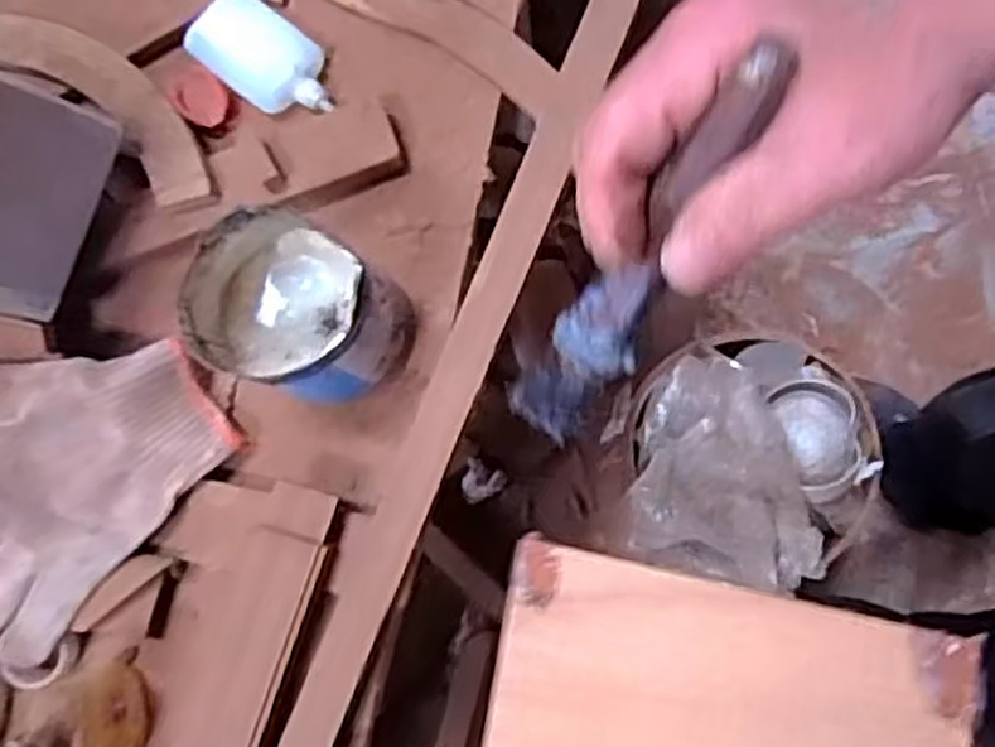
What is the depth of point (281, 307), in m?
0.46
